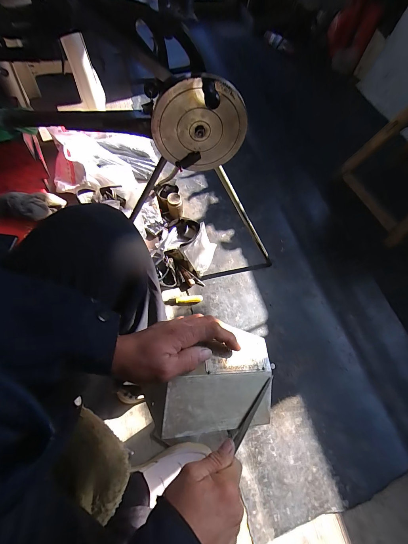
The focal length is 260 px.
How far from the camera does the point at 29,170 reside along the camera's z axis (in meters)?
0.754

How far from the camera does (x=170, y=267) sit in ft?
2.384

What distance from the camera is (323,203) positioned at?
0.928 m

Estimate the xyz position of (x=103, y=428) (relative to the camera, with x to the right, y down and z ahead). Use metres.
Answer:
(-0.168, 0.261, 0.430)

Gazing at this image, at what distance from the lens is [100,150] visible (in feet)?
2.670

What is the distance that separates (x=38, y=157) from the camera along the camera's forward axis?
738 mm

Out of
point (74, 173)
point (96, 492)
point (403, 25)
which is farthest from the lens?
point (403, 25)

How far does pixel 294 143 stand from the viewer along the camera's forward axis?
4.384 ft

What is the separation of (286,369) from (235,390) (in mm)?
416

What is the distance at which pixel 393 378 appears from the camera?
70.5 cm

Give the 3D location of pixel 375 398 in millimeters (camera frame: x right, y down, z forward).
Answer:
(450, 332, 680)

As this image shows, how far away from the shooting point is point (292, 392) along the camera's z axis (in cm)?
66.6

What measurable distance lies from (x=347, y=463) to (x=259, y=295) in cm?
44.9

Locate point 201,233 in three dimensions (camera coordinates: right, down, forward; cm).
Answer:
(-0.6, -11.2, 74.4)

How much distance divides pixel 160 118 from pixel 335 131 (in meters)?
1.309

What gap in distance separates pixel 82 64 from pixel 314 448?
3.607ft

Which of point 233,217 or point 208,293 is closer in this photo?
point 208,293

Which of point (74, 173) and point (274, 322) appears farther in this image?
point (74, 173)

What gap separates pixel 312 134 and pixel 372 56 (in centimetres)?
36.4

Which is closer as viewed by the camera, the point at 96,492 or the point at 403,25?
the point at 96,492

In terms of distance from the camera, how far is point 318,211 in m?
0.928

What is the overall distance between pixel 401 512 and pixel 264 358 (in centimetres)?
58.3

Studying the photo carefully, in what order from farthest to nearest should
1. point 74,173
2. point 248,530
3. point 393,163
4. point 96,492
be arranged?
point 393,163 → point 74,173 → point 248,530 → point 96,492
